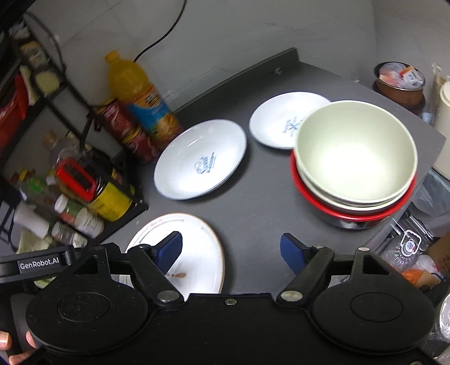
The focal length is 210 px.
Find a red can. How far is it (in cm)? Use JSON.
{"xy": [138, 141], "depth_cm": 45.6}
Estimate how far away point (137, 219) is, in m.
0.411
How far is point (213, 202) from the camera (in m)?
0.360
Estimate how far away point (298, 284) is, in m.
0.062
